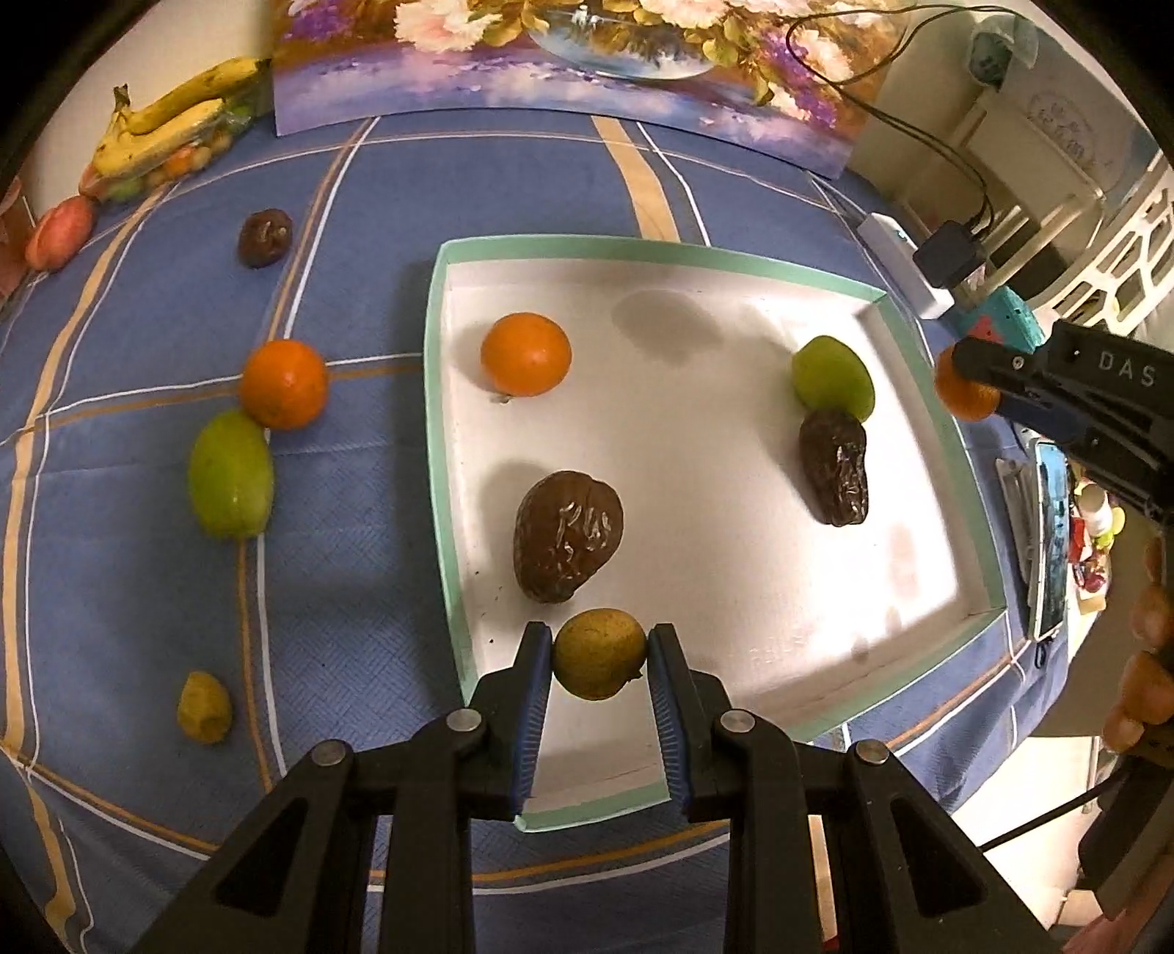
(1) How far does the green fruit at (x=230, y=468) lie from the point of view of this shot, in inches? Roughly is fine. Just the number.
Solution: 4
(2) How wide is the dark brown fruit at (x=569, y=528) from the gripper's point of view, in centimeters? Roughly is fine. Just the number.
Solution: 4
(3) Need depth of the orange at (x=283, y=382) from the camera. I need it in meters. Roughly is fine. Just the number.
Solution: 0.13
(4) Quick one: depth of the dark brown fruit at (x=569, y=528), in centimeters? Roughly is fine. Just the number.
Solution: 14
